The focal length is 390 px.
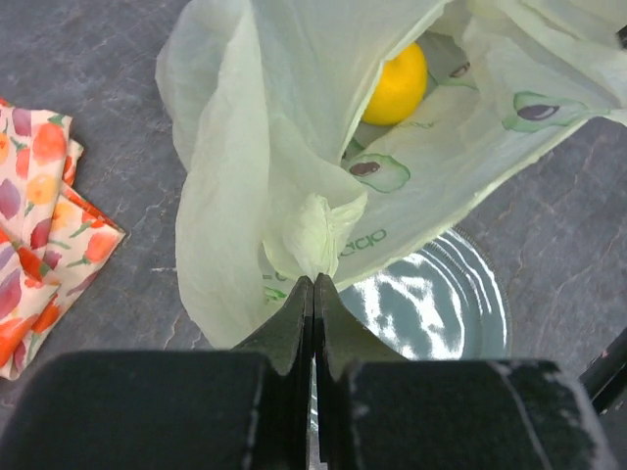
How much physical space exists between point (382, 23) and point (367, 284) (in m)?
0.213

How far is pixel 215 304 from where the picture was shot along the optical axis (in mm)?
205

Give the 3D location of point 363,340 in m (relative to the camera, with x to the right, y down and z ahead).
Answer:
(0.010, 0.023, 0.087)

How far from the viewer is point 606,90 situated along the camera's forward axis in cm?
21.9

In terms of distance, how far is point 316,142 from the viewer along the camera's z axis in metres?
0.287

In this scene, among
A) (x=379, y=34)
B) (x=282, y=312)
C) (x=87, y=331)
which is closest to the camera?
(x=282, y=312)

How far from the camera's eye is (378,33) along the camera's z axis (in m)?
0.289

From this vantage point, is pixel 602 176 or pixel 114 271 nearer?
pixel 114 271

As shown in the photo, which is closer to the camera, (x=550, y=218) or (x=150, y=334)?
(x=150, y=334)

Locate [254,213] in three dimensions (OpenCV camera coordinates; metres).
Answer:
(-0.036, -0.013, 0.216)

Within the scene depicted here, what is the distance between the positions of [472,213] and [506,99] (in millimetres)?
154

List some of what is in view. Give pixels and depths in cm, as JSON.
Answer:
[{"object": "bag", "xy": [245, 147], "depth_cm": 23.3}, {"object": "orange fruit", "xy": [397, 86], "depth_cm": 33.0}]

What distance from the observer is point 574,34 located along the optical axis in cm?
24.0

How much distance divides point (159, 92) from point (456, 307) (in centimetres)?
34.6

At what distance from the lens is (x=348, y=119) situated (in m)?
0.285

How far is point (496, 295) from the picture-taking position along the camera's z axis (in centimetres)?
36.6

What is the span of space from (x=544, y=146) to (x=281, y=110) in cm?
17.8

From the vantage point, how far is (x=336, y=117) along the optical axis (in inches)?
11.42
